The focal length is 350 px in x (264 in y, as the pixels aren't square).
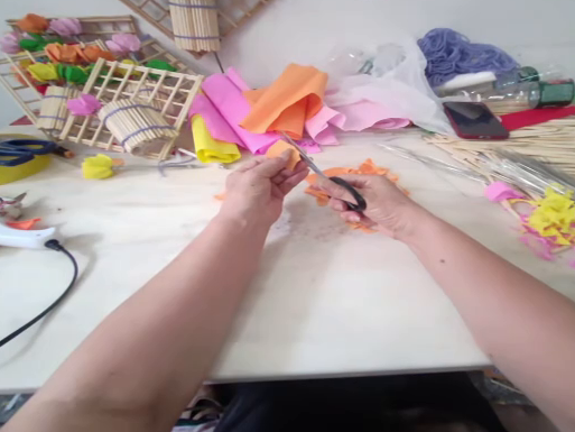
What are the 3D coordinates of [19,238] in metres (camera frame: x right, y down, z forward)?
(-0.278, 0.028, 0.398)

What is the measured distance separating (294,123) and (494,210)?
0.341 meters

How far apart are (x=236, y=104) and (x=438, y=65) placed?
39.5 centimetres

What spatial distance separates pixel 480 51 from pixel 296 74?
350 mm

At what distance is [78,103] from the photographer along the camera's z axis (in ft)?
1.752

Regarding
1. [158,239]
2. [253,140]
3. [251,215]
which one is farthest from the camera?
[253,140]

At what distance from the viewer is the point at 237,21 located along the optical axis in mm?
613

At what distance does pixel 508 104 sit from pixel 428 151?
25.9 centimetres

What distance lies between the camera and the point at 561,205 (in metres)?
0.336

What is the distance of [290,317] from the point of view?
31.3 centimetres

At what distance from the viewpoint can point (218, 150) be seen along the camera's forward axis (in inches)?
20.24

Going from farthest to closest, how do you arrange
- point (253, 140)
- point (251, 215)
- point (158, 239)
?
point (253, 140)
point (158, 239)
point (251, 215)

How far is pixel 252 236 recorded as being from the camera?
13.29 inches

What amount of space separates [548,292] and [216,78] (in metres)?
0.662

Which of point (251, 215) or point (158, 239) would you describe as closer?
point (251, 215)

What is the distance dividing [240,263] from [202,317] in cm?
6.5

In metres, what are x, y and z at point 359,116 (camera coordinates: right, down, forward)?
(0.124, -0.228, 0.572)

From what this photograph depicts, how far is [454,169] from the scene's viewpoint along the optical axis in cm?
47.9

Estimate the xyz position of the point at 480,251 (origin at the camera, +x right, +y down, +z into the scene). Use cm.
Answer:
(15.8, 3.7, 28.0)

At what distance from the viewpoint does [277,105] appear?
534mm

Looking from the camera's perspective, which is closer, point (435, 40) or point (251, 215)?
point (251, 215)

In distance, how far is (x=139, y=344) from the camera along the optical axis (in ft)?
0.806
